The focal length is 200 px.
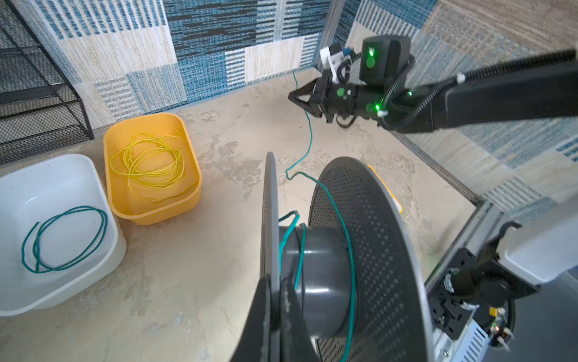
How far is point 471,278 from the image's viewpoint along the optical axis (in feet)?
1.20

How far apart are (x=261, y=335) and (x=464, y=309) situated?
559 mm

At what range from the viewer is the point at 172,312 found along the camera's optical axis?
348 millimetres

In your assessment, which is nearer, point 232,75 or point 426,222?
point 426,222

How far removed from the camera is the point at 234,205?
0.47 meters

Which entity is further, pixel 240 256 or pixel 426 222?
pixel 426 222

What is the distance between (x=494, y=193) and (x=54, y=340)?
1.01 meters

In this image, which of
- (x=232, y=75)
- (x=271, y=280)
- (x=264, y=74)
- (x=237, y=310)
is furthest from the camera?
(x=264, y=74)

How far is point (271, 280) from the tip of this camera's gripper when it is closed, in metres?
0.02

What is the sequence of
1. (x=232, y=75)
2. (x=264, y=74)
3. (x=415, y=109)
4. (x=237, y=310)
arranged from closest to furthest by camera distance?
(x=415, y=109) → (x=237, y=310) → (x=232, y=75) → (x=264, y=74)

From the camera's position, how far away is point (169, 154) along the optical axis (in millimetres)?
509

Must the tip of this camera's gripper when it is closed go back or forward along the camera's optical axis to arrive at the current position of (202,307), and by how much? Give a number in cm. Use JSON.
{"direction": "forward", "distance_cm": 26.4}

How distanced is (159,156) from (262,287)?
51.5 cm

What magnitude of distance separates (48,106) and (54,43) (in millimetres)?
121

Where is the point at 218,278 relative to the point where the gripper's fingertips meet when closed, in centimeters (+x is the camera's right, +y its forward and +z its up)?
(-11.2, 29.0, -13.3)

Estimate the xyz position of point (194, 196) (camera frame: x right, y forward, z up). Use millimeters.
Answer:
(-164, 403, -39)

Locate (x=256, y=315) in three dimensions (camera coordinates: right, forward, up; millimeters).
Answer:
(-7, 70, -45)

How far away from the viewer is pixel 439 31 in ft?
1.74

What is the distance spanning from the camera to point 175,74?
57.0 cm

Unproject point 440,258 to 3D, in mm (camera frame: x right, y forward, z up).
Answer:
(384, 474, -183)

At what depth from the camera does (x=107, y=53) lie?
0.45m

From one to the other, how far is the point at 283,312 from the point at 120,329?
406 mm

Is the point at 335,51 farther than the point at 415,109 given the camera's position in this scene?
Yes

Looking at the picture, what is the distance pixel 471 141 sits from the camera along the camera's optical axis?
22.37 inches

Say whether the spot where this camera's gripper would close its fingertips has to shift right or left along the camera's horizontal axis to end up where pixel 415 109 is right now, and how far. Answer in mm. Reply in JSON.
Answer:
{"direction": "right", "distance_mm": 211}

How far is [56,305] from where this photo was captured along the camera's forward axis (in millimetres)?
330

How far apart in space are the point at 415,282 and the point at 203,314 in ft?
1.24
